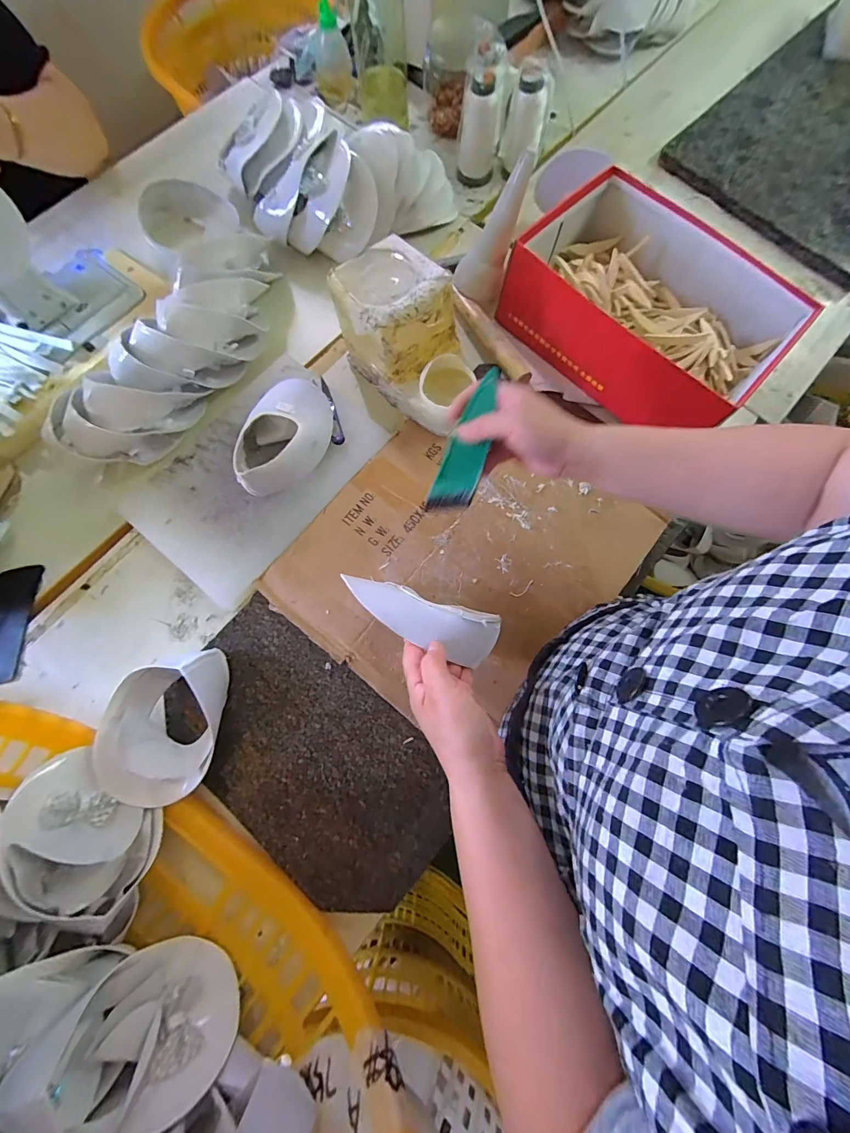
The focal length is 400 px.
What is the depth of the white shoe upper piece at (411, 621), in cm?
38.3
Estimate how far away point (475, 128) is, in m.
0.587
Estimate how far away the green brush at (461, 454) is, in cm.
37.9
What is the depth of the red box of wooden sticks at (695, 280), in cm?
51.9
